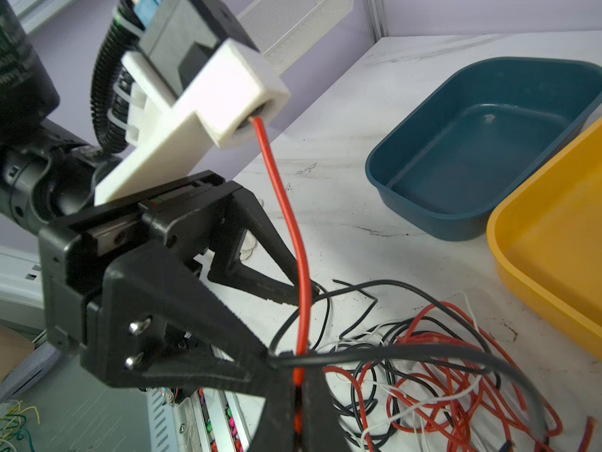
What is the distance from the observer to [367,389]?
0.265 metres

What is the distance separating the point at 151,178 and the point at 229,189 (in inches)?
1.74

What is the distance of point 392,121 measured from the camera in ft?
1.535

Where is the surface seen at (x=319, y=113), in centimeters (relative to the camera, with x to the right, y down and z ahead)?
(4.3, -25.4, 60.2)

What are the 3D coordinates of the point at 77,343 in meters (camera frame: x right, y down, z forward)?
(-0.090, 0.044, 0.102)

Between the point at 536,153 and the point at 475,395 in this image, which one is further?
the point at 536,153

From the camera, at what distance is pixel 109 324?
0.299ft

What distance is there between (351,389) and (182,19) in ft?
1.001

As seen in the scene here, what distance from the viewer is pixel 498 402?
0.722 feet

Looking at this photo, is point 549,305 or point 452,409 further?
point 452,409

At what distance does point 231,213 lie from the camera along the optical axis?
154 mm

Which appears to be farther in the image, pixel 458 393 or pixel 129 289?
pixel 458 393

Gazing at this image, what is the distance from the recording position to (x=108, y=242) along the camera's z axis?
10.0 cm

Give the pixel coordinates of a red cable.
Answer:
(283, 203)

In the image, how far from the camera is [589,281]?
233 millimetres

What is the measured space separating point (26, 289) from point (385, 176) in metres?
0.463

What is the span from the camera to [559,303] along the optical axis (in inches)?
7.35

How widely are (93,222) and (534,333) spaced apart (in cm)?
33.2
